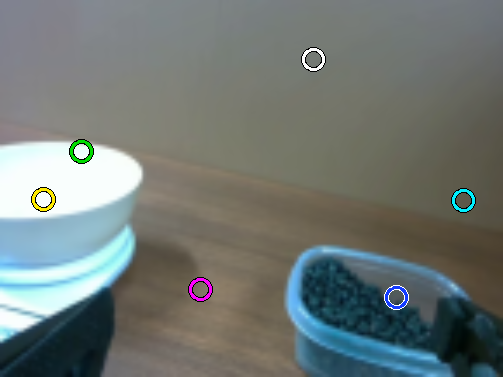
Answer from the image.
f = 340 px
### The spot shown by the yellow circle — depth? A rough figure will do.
About 40 cm.

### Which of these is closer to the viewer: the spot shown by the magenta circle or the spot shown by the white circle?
The spot shown by the magenta circle.

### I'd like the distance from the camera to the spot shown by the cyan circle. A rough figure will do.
About 57 cm.

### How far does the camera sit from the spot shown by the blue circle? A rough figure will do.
About 33 cm.

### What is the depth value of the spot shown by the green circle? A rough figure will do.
About 41 cm.

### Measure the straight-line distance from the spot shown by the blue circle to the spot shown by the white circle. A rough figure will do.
About 39 cm.

